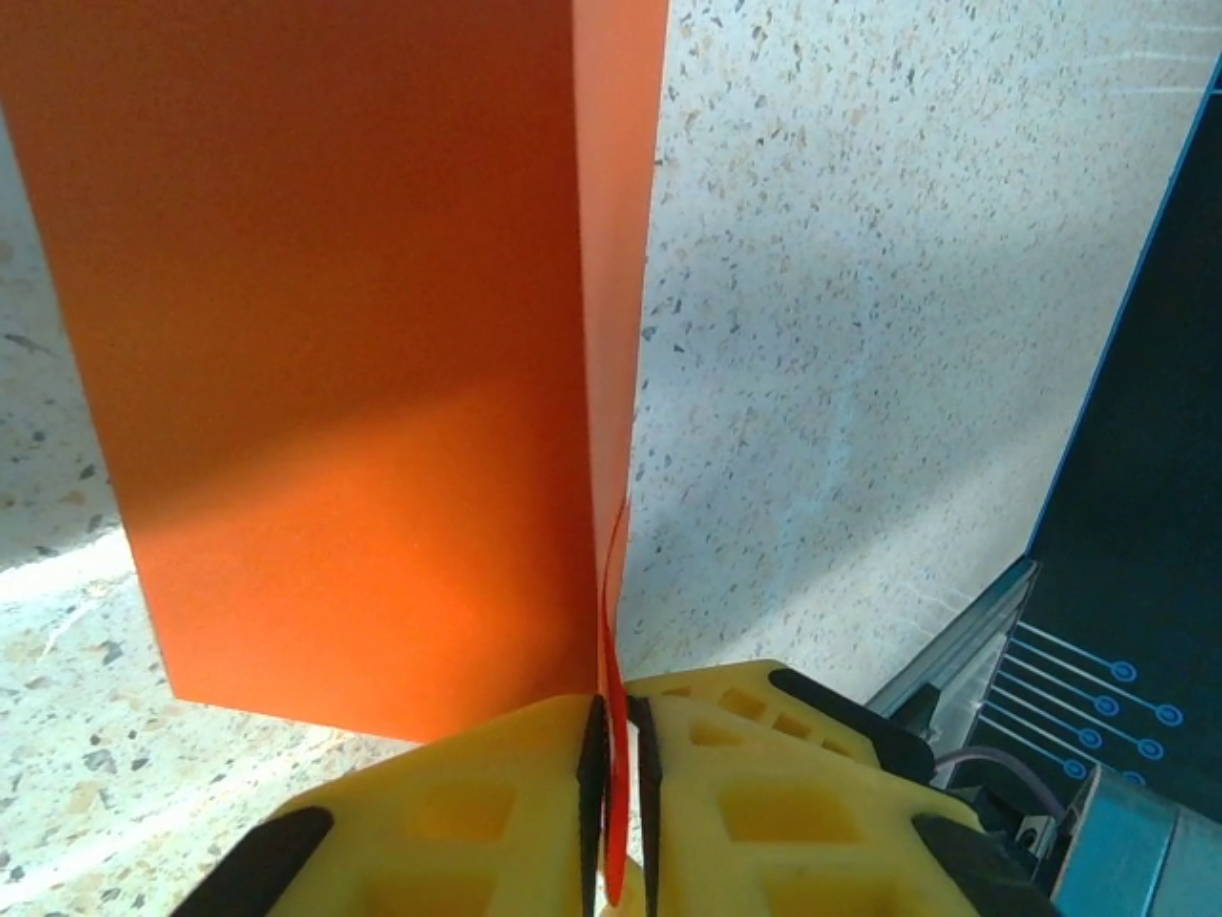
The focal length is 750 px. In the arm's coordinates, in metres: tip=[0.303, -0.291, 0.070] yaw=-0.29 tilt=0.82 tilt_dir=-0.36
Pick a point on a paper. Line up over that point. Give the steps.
Paper: pixel (363, 344)
Going straight down, the gripper lands at: (405, 565)
Offset right in the picture ≈ 0.000 m
Offset up in the picture ≈ 0.038 m
Picture right, in the arm's axes = (cos(yaw), sin(yaw)) = (cos(-0.29), sin(-0.29)) = (0.958, -0.286)
Picture up, in the arm's axes = (-sin(yaw), cos(yaw)) = (0.286, 0.958)
Move = offset right * picture right + offset up * picture up = 0.000 * (0.958, -0.286) + 0.038 * (0.286, 0.958) = (0.011, 0.036) m
New position = tip + move = (0.303, -0.291) + (0.011, 0.036) = (0.314, -0.255) m
Distance to move = sqrt(0.011^2 + 0.036^2) = 0.038 m
Lined up to begin with (within 0.02 m)? 0.038 >= 0.02, so no
